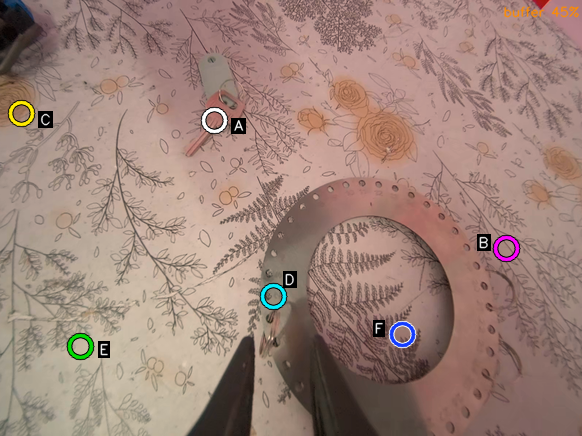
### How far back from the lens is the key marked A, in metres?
about 0.166 m

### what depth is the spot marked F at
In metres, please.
about 0.146 m

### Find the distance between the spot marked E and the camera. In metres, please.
about 0.123 m

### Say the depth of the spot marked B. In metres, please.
about 0.170 m

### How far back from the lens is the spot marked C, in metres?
about 0.154 m

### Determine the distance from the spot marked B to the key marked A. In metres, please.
about 0.214 m

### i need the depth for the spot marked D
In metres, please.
about 0.141 m

